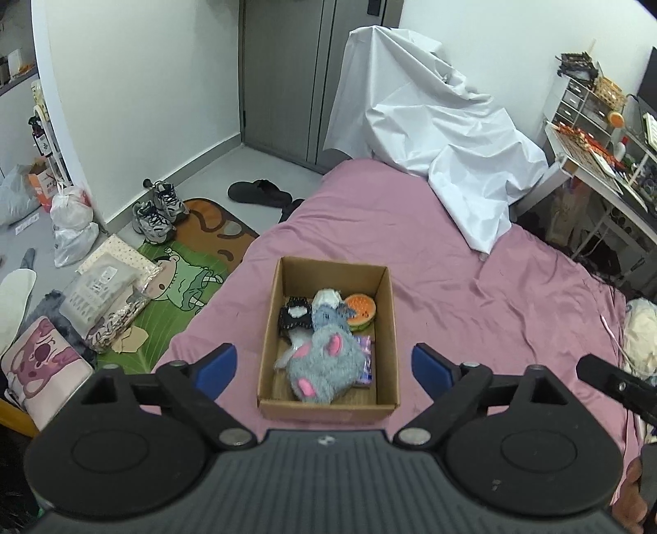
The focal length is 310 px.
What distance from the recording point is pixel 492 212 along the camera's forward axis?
0.651 m

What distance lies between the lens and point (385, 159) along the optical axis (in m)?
0.713

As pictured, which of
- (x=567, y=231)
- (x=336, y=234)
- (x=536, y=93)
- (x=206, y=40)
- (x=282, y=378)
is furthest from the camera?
(x=206, y=40)

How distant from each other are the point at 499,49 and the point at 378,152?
24.21 inches

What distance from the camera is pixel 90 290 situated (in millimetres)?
825

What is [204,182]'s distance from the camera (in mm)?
1327

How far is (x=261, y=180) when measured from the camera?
4.111ft

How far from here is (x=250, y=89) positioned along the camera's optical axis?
130.5 cm

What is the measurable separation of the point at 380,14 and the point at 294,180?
847 mm

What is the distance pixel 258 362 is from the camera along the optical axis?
395 millimetres

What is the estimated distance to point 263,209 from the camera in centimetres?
123.4

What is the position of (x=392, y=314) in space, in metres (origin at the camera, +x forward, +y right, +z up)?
(0.362, 0.082, -0.048)

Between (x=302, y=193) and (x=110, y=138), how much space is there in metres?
0.864

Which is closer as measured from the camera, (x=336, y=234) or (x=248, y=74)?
(x=336, y=234)

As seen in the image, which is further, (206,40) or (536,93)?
(206,40)

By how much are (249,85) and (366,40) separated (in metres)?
0.920

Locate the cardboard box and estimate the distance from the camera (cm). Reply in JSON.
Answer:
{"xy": [271, 337], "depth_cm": 35.4}

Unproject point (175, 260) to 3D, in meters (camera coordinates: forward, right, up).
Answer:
(1.022, -0.544, 0.052)
